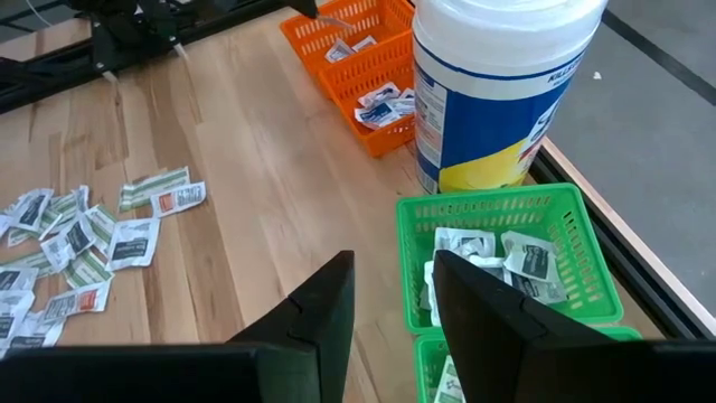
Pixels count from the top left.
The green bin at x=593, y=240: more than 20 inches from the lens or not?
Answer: no
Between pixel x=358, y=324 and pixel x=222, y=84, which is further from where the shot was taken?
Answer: pixel x=222, y=84
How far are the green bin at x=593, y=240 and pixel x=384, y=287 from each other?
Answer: 6.9 inches
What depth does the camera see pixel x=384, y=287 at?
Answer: 13.2 inches
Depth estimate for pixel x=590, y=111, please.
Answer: 56.6 inches
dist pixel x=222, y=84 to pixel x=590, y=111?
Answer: 57.5 inches
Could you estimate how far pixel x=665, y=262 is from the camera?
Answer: 44.2 inches
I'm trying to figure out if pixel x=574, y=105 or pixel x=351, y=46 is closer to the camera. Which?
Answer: pixel x=351, y=46
